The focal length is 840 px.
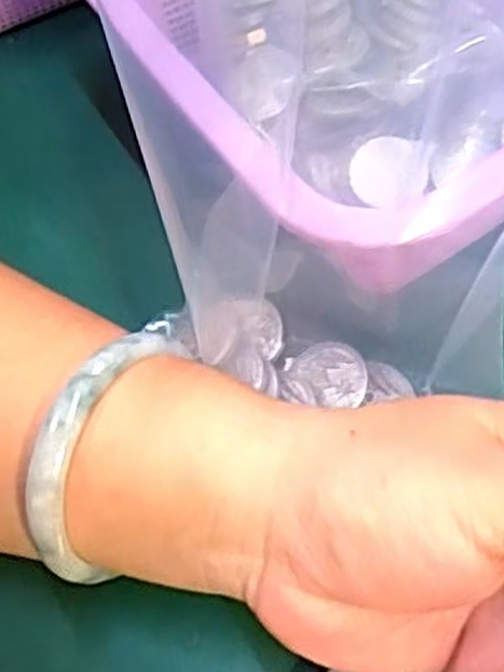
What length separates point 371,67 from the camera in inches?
12.68

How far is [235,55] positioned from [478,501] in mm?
218

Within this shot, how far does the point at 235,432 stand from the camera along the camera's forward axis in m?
0.217

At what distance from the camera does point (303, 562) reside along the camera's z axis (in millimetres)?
205

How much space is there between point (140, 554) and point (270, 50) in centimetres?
20.2

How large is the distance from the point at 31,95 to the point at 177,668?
259mm

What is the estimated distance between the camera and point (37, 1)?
407 millimetres

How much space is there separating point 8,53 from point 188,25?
0.401ft

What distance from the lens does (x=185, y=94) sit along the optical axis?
0.261 metres

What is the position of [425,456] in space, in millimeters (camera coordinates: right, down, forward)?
(40, 27, 195)

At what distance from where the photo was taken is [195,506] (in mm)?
218

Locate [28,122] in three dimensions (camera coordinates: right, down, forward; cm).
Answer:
(-10.1, -9.8, 38.3)

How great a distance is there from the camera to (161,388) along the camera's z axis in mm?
231

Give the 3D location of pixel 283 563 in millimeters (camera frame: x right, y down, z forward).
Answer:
(8, 52, 210)

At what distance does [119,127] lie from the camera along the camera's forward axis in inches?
14.69

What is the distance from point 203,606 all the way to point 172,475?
66mm

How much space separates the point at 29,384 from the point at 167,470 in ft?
0.151

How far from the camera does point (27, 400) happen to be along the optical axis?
234 mm
